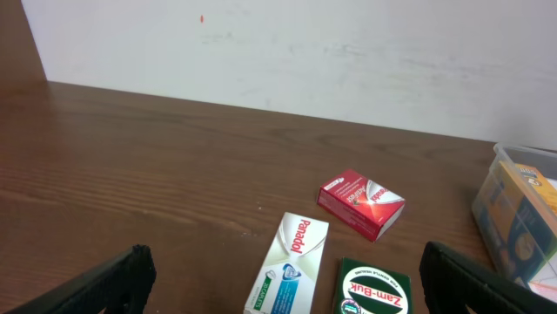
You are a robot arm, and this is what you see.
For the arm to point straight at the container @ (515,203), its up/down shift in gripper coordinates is 11cm down.
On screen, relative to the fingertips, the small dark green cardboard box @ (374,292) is lower.
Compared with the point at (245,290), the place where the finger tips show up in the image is higher.
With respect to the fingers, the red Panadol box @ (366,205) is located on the right.
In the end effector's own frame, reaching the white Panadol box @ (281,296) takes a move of 0cm to the right, 13cm down and 9cm forward.
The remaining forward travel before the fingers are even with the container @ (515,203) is 18cm.
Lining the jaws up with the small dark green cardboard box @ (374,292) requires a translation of 8cm to the right and 14cm down.
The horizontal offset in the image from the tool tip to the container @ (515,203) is 26cm to the right.
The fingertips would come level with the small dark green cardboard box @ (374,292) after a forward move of 10cm.
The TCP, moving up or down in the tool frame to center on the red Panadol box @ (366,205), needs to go 13cm down.
